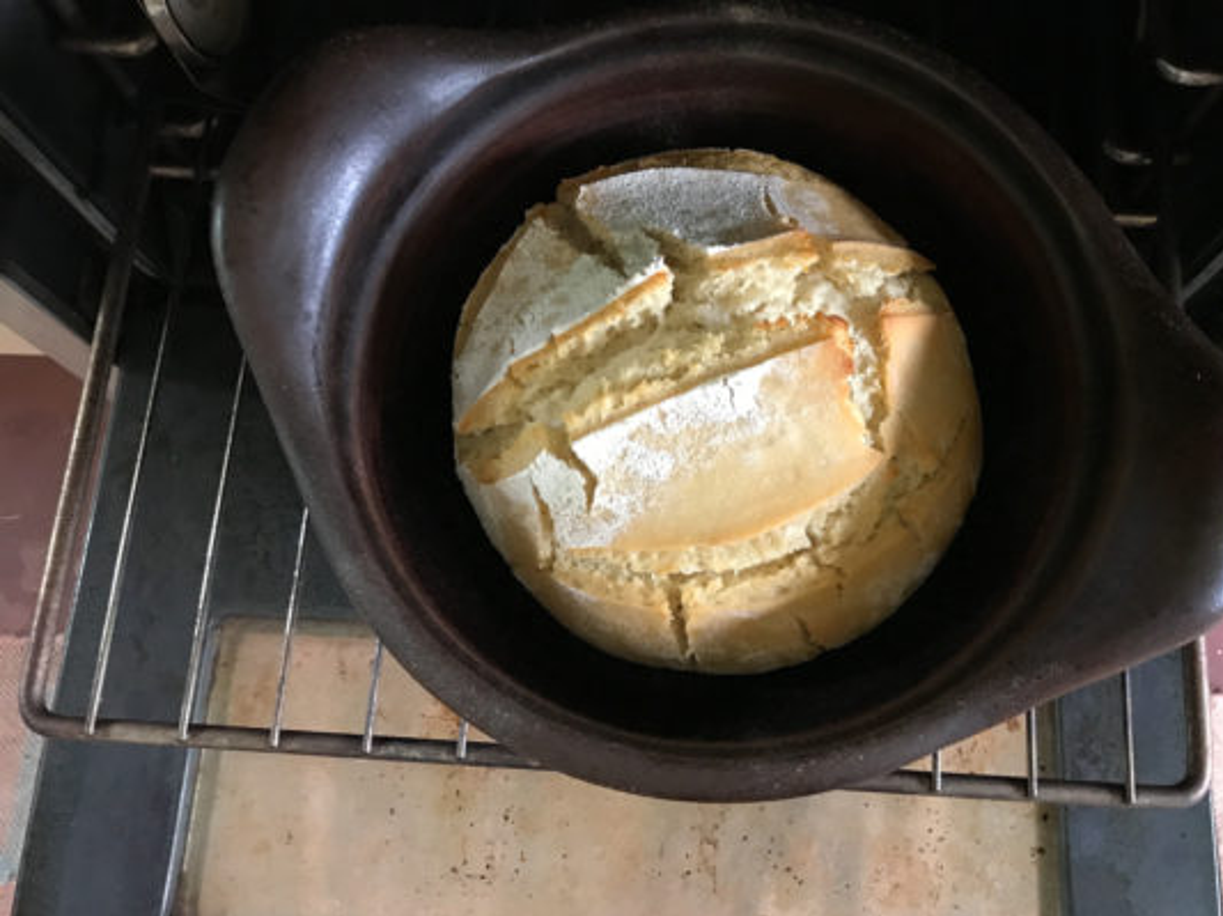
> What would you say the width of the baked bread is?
Somewhere near 17.7 cm.
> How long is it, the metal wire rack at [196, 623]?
I make the metal wire rack at [196, 623] about 49.6 cm.
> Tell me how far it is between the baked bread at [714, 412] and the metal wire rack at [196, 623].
I get 27.9 cm.
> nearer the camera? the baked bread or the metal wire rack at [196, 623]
Should be the baked bread.
